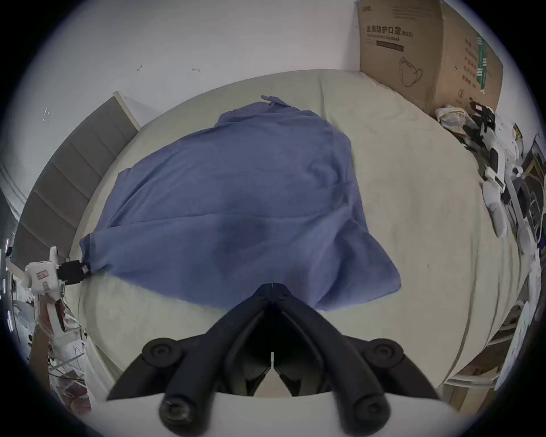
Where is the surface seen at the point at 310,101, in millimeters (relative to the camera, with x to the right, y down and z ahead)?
(99, -306, 345)

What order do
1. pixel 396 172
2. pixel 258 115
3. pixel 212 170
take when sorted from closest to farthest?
pixel 396 172
pixel 212 170
pixel 258 115

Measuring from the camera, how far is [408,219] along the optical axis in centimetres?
15.6

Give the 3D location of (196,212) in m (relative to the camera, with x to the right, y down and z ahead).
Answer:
(-0.111, -0.009, 0.220)

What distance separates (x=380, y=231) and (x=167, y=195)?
339 millimetres

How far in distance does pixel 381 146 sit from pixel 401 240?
0.174 meters

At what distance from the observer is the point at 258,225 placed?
0.186 metres

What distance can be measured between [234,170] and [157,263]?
0.186m

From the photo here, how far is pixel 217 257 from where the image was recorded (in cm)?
17.6

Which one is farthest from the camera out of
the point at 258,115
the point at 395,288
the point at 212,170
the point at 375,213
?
the point at 258,115

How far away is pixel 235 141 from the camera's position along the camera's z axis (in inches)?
11.67

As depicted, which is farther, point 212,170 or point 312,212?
point 212,170

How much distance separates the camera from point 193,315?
0.151 meters

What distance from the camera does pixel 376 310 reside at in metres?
0.120

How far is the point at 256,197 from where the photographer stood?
211 millimetres

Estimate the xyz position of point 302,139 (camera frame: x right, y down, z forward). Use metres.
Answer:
(0.051, -0.137, 0.255)

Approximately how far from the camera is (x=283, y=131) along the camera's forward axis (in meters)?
0.276

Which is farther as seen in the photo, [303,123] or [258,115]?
[258,115]

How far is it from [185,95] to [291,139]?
946mm

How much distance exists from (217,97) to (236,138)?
471mm

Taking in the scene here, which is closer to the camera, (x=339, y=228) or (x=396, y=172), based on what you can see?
(x=339, y=228)

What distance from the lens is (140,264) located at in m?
0.186

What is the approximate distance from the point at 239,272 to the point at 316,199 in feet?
0.403
